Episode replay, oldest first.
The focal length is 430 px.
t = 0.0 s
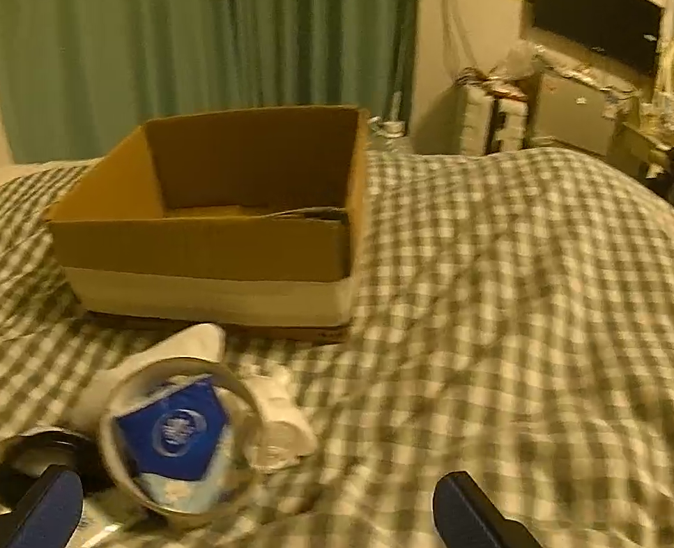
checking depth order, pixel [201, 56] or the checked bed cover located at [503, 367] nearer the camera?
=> The checked bed cover located at [503, 367].
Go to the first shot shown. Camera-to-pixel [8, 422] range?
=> 21.2 cm.
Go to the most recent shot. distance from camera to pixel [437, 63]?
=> 181.9 cm.
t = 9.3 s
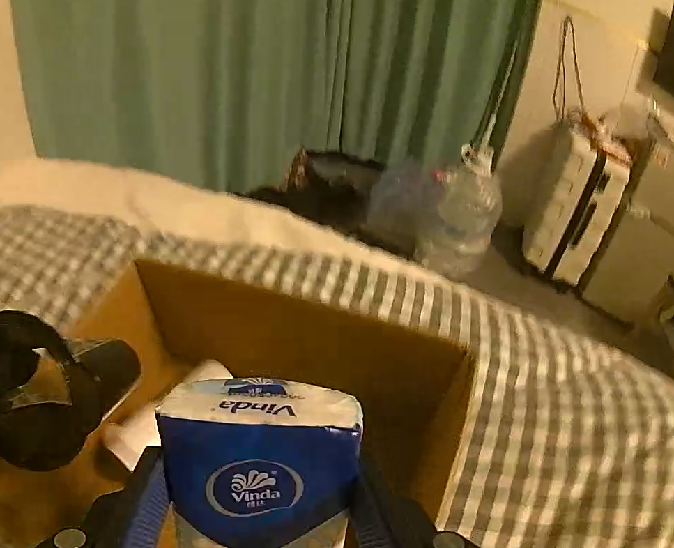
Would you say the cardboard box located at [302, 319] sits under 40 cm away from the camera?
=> Yes.
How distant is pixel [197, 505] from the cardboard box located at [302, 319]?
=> 14.6 cm.
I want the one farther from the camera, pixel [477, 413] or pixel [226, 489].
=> Pixel [477, 413].
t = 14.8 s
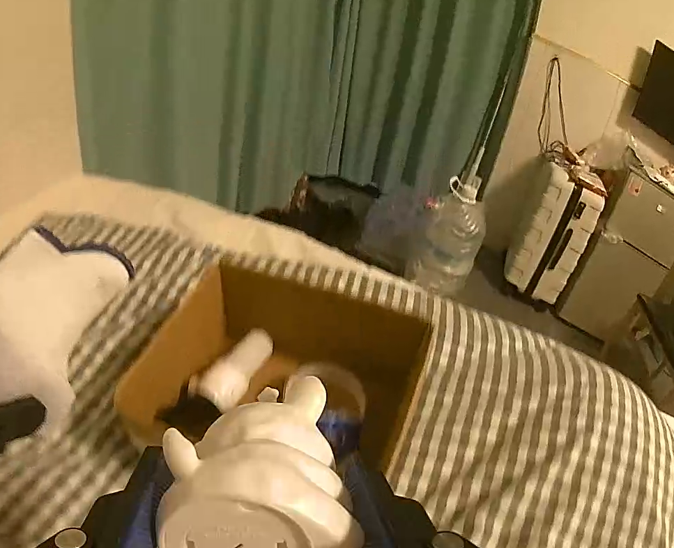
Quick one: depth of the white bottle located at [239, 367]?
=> 39.5 cm.
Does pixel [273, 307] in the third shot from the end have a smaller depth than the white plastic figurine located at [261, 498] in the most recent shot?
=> No.
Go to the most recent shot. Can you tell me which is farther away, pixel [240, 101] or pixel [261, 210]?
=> Pixel [261, 210].
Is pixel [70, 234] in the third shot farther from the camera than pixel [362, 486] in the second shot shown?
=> Yes.
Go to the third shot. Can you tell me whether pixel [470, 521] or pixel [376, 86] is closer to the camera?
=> Pixel [470, 521].
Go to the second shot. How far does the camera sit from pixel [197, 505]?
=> 9.6 cm.
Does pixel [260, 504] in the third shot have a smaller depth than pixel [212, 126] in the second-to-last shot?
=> Yes.
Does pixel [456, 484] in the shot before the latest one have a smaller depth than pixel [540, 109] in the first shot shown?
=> Yes.
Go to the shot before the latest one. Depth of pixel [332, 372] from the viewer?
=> 25.5 cm.
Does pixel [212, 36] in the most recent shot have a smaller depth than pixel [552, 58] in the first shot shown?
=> Yes.
